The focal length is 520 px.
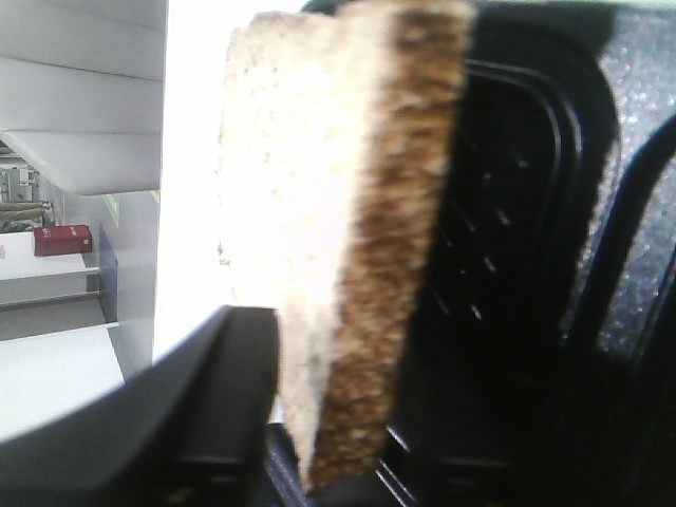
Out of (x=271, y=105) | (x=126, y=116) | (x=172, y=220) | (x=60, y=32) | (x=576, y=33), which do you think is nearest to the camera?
(x=576, y=33)

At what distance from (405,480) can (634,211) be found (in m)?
0.056

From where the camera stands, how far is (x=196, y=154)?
17.15 inches

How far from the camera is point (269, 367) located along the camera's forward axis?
9.4 cm

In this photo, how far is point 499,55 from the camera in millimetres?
105

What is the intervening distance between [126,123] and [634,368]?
3.930 feet

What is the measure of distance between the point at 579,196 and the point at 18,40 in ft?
3.981

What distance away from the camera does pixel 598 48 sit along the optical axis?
0.087m

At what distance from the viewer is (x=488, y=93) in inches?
4.26

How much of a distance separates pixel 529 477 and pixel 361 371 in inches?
1.82

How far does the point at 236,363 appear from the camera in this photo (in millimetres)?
94

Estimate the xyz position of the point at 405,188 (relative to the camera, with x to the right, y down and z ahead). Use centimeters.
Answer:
(1.1, -0.7, 8.3)

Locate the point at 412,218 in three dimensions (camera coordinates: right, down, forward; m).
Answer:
(0.012, -0.002, 0.084)

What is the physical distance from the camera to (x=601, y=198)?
90 mm

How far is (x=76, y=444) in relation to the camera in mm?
67

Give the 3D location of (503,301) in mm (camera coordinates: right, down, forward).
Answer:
(35, 15, 110)

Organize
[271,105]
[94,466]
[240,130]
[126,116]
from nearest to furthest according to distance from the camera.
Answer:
[94,466] < [271,105] < [240,130] < [126,116]

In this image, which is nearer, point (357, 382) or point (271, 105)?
point (357, 382)

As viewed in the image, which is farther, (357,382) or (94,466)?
(357,382)

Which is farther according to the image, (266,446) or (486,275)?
(486,275)

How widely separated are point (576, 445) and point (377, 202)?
0.062m

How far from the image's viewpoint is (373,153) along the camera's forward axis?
8.1 centimetres
